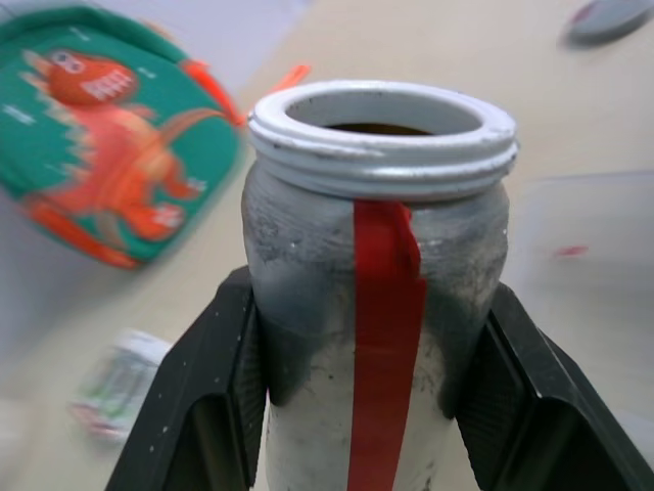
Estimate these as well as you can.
**Question:** What's the distance to point column 317, row 309 from the camera position?
A: 2.9 cm
B: 0.7 cm
C: 6.0 cm
D: 1.4 cm
**Answer:** C

**Question:** Work out how much farther point column 579, row 62 lies from the camera than the silvery jar at column 378, row 296 does.
A: 36.7 cm
B: 57.0 cm
C: 23.7 cm
**Answer:** C

**Question:** Can you estimate how far the silvery jar at column 378, row 296 is from point column 242, row 455?
A: 7.1 cm
B: 14.2 cm
C: 3.5 cm
**Answer:** C

**Question:** Looking at this photo, is point column 157, row 67 farther from the camera than point column 242, row 455?
A: No
B: Yes
**Answer:** B

**Question:** Of point column 479, row 380 and point column 629, row 24, which sits deeper in the scene?
A: point column 629, row 24
B: point column 479, row 380
**Answer:** A

**Question:** How far is point column 365, row 377 from where the picture was taken?
A: 6.4 cm
B: 3.2 cm
**Answer:** A

